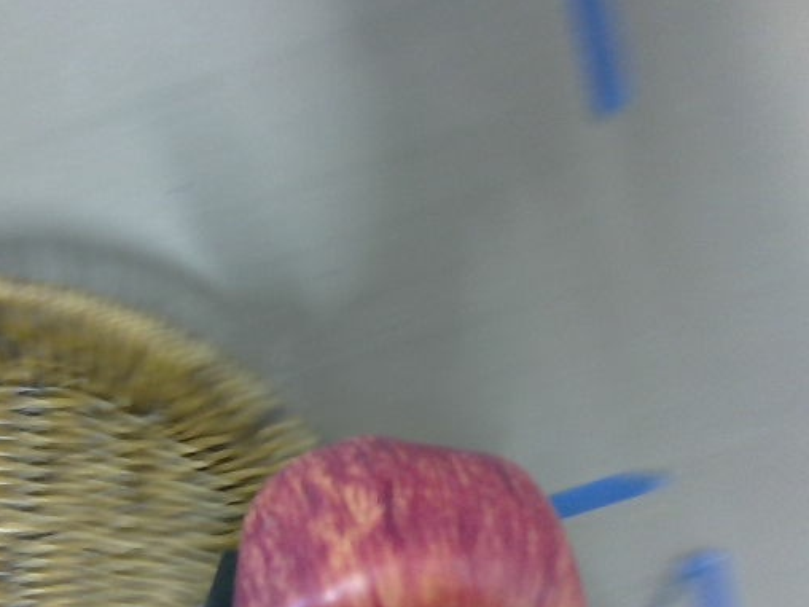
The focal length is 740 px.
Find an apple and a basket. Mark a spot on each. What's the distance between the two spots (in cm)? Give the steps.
Apple: at (411, 599), depth ~ 10.3 cm
Basket: at (29, 466), depth ~ 25.0 cm
Difference in the image plane ~ 10.9 cm
Depth difference = 25.0 - 10.3 = 14.7 cm
Total distance = sqrt(difference in the image plane**2 + depth difference**2) = sqrt(10.9**2 + 14.7**2) = 18.3 cm
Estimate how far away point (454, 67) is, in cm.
23.2
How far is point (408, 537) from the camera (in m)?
0.107
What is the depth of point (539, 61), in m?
0.232
